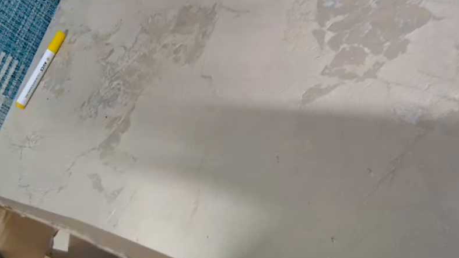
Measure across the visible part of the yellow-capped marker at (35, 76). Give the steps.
Real span ≈ 14.1 cm
Opposite edges: (18, 106), (62, 31)
Apparent span = √((62 - 18)² + (106 - 31)²) = 87 px
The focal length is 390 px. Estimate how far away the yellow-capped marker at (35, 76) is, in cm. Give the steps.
Depth = focal length · real span / apparent span = 390 · 14.1 / 87 = 63.2 cm
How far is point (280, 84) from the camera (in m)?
0.371
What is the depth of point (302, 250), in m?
0.298
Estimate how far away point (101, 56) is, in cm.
58.2
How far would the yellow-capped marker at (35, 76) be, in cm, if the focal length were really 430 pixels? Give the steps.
Depth = focal length · real span / apparent span = 430 · 14.1 / 87 = 69.7 cm
